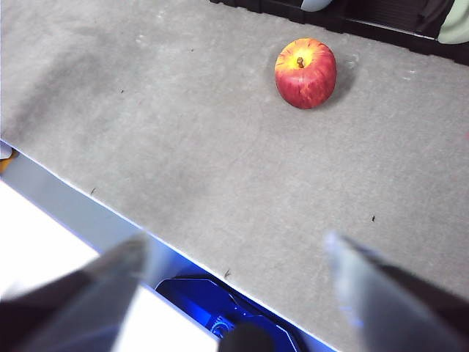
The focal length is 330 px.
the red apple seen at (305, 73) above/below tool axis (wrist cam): up by 5 cm
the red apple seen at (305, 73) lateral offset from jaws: right by 7 cm
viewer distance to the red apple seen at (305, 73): 35 cm
